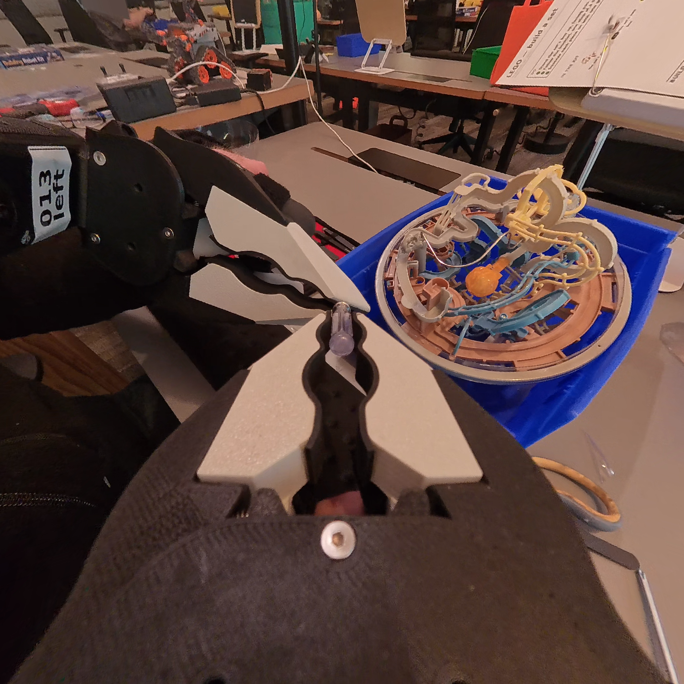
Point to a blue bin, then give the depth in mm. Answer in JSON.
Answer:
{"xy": [592, 388], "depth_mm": 185}

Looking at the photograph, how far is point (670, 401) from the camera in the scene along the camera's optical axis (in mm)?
286

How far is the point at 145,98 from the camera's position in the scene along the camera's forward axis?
0.60 meters

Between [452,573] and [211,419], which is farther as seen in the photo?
[211,419]

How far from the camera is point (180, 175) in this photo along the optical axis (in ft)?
0.47

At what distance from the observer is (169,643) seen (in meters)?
0.04

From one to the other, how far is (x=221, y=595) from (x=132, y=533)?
0.02m

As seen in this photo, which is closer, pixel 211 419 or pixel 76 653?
pixel 76 653

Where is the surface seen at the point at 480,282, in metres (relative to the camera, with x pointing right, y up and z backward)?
(0.127, 0.054, -0.263)

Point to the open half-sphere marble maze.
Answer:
(499,281)

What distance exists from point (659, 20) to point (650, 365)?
1.287 ft

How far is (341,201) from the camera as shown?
56.0cm

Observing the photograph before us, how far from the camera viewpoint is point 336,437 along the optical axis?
248 mm

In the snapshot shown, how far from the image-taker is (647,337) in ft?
1.10

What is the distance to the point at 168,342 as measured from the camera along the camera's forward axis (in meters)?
0.35

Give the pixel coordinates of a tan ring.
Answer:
(577, 496)

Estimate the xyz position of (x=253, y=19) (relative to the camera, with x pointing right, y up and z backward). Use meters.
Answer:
(-0.724, 2.634, -2.345)

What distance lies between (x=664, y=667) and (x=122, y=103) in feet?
3.34

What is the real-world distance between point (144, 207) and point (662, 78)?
1.741 ft

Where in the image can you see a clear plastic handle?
(340, 333)
